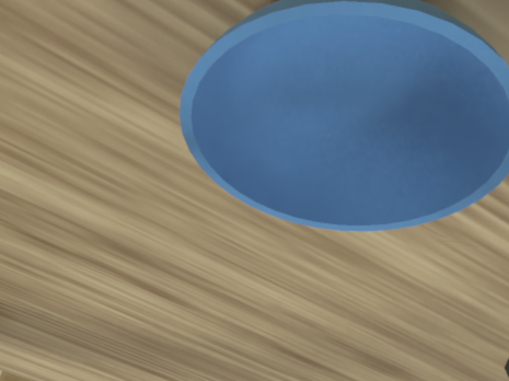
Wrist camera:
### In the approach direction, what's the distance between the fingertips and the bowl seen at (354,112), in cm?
6.8 cm

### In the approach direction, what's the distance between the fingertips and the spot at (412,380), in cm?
11.1 cm

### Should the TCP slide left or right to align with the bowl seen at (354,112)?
Right

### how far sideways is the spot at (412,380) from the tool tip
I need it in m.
0.106 m to the right

